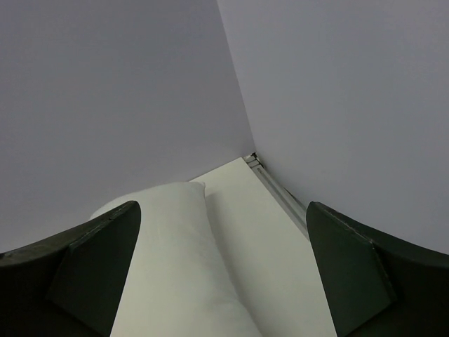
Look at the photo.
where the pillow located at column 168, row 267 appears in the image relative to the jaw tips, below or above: below
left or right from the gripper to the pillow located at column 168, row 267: left
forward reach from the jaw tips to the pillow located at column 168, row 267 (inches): 4
